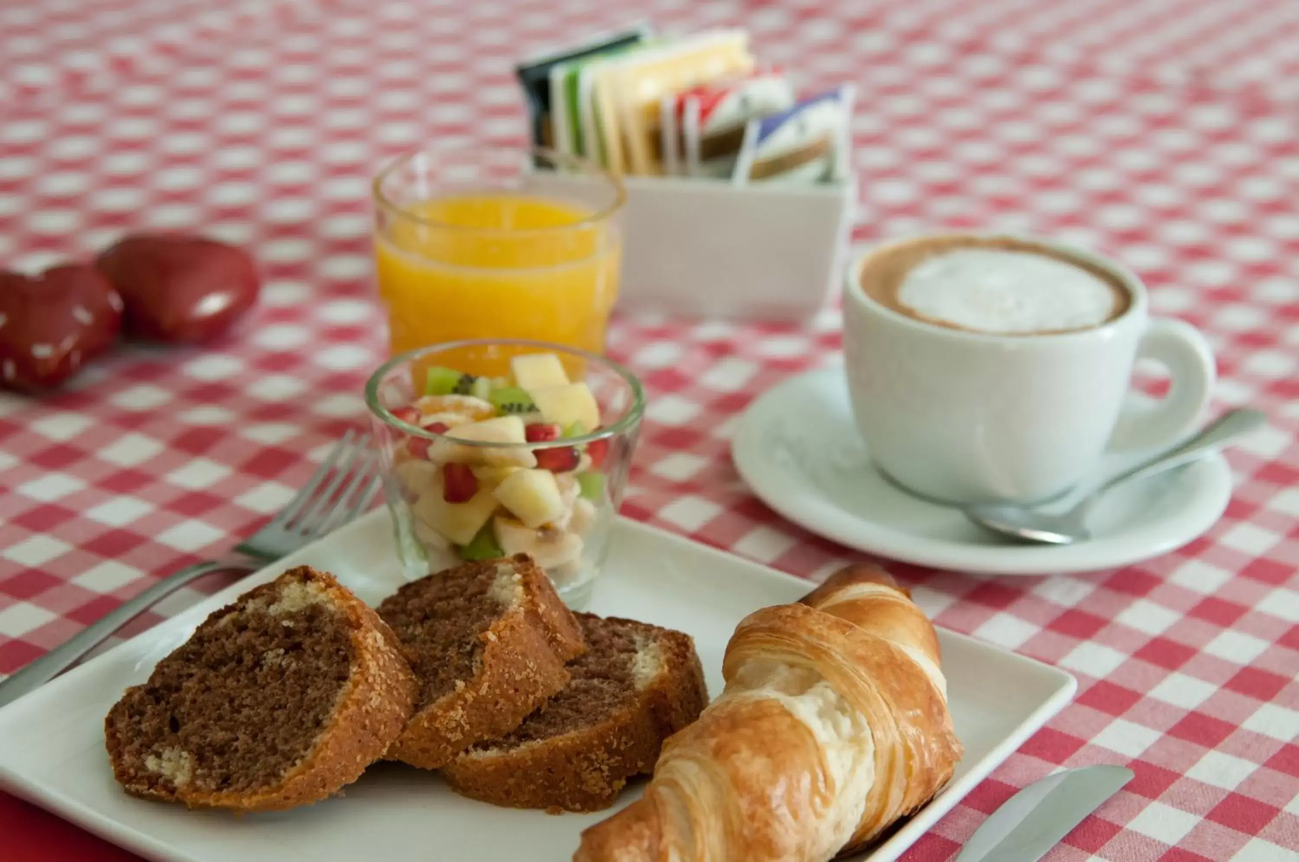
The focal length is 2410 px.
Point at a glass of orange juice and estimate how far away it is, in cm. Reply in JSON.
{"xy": [496, 247], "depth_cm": 76.7}
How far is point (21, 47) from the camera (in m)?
1.06
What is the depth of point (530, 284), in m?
0.77
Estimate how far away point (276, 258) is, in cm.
89.1
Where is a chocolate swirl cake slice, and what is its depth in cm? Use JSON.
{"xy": [265, 701], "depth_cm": 59.0}
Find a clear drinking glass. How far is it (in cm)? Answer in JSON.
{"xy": [487, 469], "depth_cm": 65.0}
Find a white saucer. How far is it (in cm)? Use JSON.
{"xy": [922, 532], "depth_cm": 71.3}
